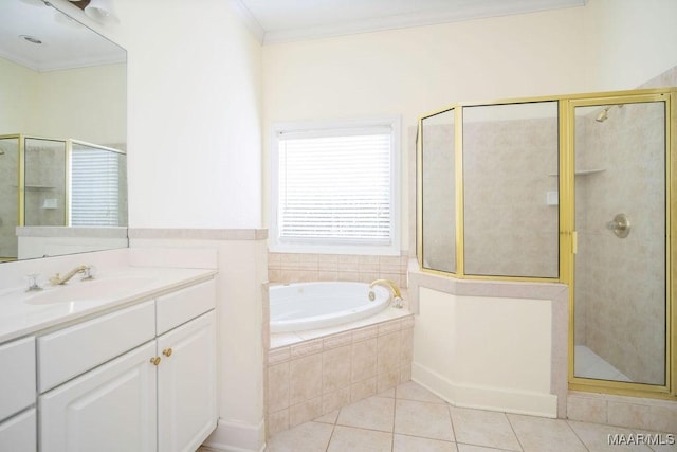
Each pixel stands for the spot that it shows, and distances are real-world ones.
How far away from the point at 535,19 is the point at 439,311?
8.41 feet

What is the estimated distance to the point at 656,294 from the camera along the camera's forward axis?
1.72 meters

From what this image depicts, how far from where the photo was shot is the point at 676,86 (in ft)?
5.48

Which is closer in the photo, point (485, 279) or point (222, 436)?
point (222, 436)

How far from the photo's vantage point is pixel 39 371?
2.42 feet

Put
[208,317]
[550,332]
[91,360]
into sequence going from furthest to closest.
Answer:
[550,332]
[208,317]
[91,360]

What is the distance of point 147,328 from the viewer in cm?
105

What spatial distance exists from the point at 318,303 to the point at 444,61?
2.45 m

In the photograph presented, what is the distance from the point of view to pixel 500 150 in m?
2.09

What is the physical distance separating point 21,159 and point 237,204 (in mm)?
1487

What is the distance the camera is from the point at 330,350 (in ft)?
5.64

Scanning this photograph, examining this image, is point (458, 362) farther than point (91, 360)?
Yes

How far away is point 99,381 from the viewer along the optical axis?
89 centimetres

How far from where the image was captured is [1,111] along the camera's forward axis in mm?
1066

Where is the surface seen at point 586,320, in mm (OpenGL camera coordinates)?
(1486, -564, -1807)

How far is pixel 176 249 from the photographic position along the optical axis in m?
1.47

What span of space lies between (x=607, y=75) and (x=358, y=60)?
197 cm

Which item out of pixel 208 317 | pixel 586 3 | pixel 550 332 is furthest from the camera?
pixel 586 3

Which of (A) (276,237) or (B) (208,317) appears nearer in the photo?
(B) (208,317)

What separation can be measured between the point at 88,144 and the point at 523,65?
3.12m

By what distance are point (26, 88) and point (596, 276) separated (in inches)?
117

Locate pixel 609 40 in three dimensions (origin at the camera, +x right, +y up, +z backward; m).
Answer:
(2.01, 1.37, -2.24)

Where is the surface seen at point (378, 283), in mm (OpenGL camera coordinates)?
(310, -446, -2357)
